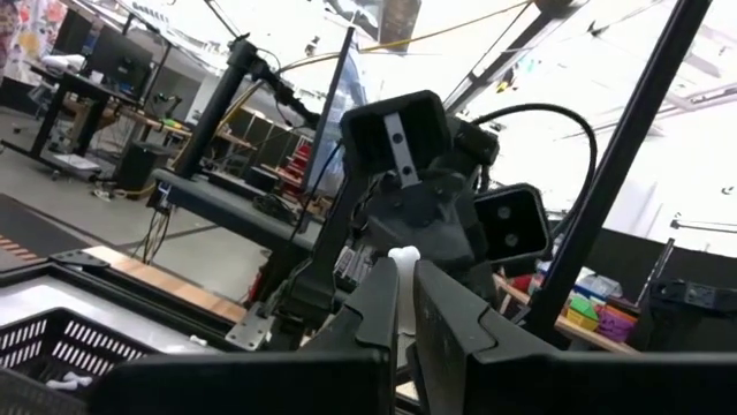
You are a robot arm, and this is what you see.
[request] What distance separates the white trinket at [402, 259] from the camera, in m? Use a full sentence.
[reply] Seen from the camera, the white trinket at [402, 259] lies at a depth of 0.10 m.
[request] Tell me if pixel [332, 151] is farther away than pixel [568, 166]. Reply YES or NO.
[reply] NO.
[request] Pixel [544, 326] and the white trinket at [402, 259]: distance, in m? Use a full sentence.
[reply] Measured point to point, pixel [544, 326] and the white trinket at [402, 259] are 0.57 m apart.
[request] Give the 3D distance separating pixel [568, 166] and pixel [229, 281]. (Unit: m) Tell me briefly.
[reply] Straight-line distance, pixel [568, 166] to pixel [229, 281]: 3.49 m.
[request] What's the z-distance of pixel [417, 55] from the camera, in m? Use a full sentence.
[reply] Pixel [417, 55] is at a depth of 3.67 m.
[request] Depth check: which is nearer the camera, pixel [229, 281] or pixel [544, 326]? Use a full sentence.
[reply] From the camera's viewpoint, the closer of pixel [229, 281] and pixel [544, 326] is pixel [544, 326].
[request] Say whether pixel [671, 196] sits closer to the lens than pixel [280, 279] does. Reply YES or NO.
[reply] NO.
